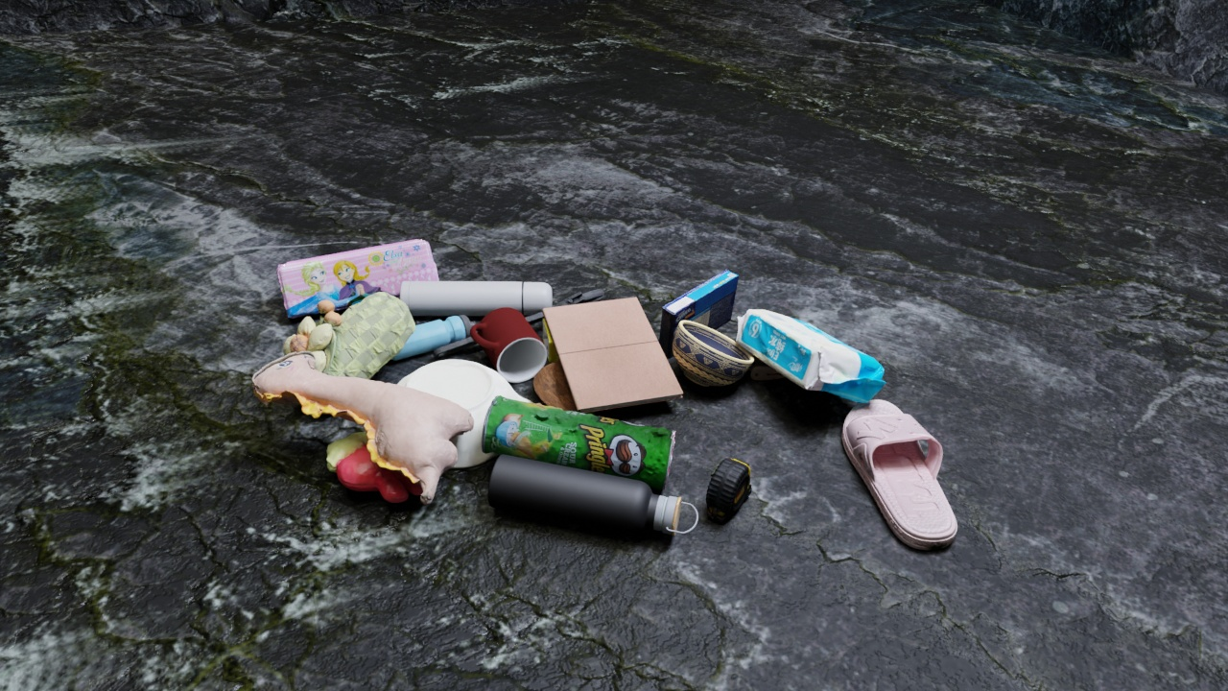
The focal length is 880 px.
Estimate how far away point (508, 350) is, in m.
1.17
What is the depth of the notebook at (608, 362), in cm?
120.0
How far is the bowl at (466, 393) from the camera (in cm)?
111.7
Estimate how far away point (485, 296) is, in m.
1.30
